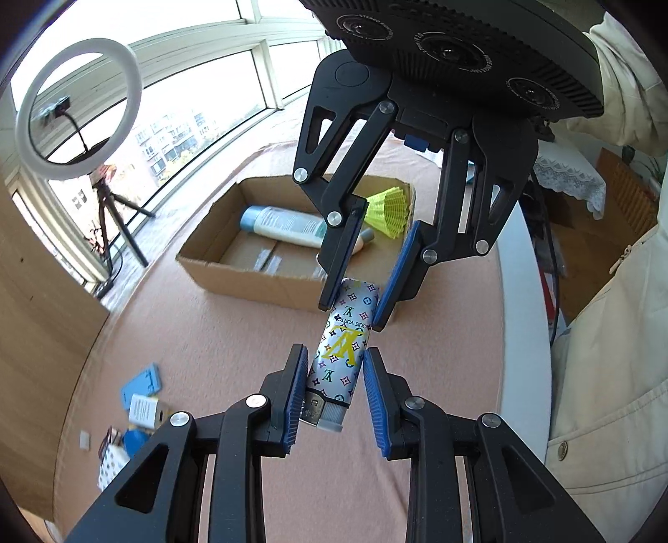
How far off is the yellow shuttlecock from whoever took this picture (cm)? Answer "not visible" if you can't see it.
28.4 centimetres or so.
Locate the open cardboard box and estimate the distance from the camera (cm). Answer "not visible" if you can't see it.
(251, 283), 25.1 centimetres
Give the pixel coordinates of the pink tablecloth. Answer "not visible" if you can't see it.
(217, 347)
